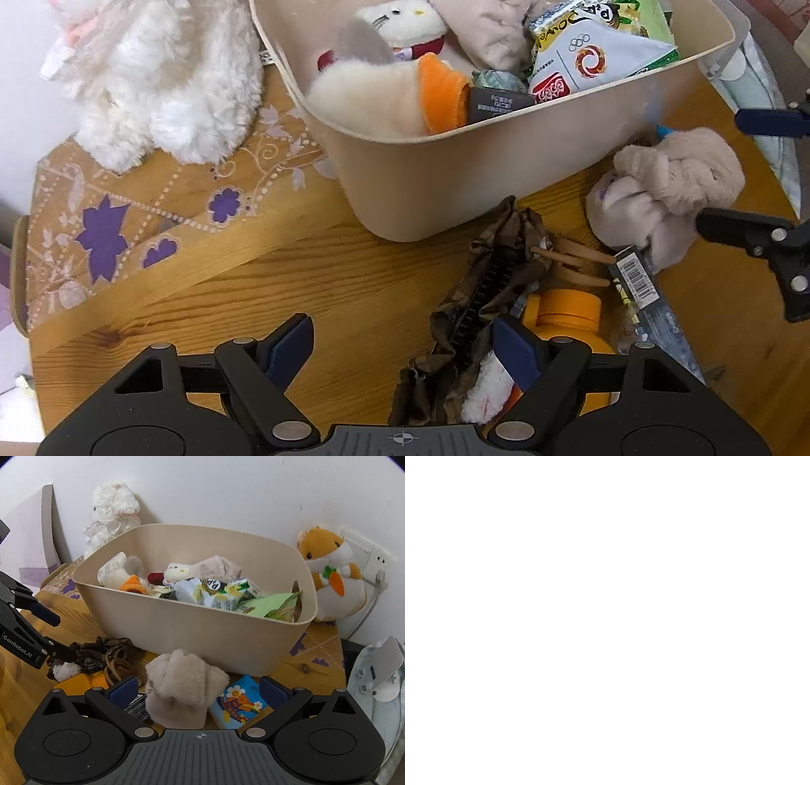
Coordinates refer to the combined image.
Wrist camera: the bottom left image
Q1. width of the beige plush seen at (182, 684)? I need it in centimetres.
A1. 6.0 cm

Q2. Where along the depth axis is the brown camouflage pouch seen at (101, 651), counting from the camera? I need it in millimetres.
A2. 216 mm

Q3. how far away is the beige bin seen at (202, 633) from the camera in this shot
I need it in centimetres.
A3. 17.6 cm

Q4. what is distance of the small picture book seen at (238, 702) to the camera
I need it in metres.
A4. 0.196 m

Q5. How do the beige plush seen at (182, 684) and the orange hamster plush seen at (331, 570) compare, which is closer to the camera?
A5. The beige plush

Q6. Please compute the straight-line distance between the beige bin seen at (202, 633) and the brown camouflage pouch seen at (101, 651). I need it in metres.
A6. 0.135 m

